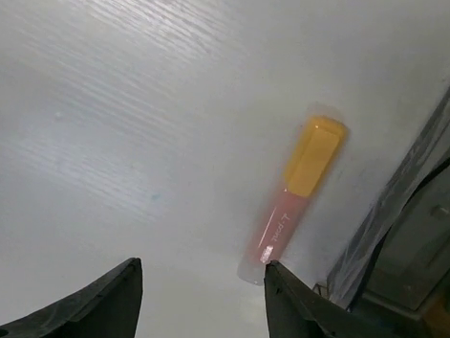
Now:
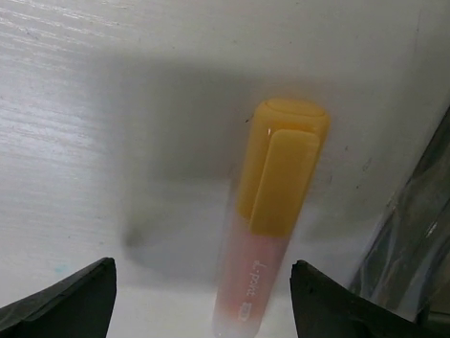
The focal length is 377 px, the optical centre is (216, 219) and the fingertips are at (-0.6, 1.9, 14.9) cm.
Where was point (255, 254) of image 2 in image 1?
[285, 208]
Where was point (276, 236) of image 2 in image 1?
[302, 195]
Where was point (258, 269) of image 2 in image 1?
[284, 220]
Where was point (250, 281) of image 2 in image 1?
[276, 229]
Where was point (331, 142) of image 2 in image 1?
[345, 148]
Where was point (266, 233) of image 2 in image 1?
[296, 192]
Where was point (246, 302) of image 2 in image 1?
[269, 246]
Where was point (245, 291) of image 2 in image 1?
[270, 237]
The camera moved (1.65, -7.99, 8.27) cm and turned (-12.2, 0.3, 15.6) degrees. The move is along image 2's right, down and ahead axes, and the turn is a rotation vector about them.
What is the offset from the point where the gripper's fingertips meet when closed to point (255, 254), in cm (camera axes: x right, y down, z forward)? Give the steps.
In image 1: (285, 208)
Lens distortion: small
Without the rotation = (285, 208) rotated by (12.2, -0.3, -15.6) degrees = (269, 108)
Parallax in y = 108 - 254 = -146 px
Pixels from centre = 108 - 219 = -111 px
Depth = (focal length * move down - pixels from centre * move ahead) / parallax = (377 * (-7.99) - (-111) * 8.27) / (-146) = (-3012.23 - (-917.97)) / (-146) = -2094.26 / (-146) = 14.3 cm
Right of the camera = (x - centre x) * depth / focal length = (255 - 216) * 14.3 / 377 = 1.5 cm
Down from the camera = (y - centre y) * depth / focal length = (254 - 219) * 14.3 / 377 = 1.3 cm
Offset = (right, down, depth) - fingertips = (1.5, 1.3, 14.3) - (-0.6, 1.9, 14.9) = (2.1, -0.6, -0.6) cm
Between the fingers? maybe
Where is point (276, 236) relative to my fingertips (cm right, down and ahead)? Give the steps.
In image 1: (302, 195)
Lens distortion: small
Without the rotation = (302, 195) rotated by (12.2, -0.3, -15.6) degrees = (282, 90)
Parallax in y = 90 - 236 = -146 px
Pixels from centre = 90 - 219 = -129 px
Depth = (focal length * move down - pixels from centre * move ahead) / parallax = (377 * (-7.99) - (-129) * 8.27) / (-146) = (-3012.23 - (-1066.83)) / (-146) = -1945.4 / (-146) = 13.3 cm
Right of the camera = (x - centre x) * depth / focal length = (276 - 216) * 13.3 / 377 = 2.1 cm
Down from the camera = (y - centre y) * depth / focal length = (236 - 219) * 13.3 / 377 = 0.6 cm
Offset = (right, down, depth) - fingertips = (2.1, 0.6, 13.3) - (-0.6, 1.9, 14.9) = (2.7, -1.3, -1.6) cm
Between the fingers? no
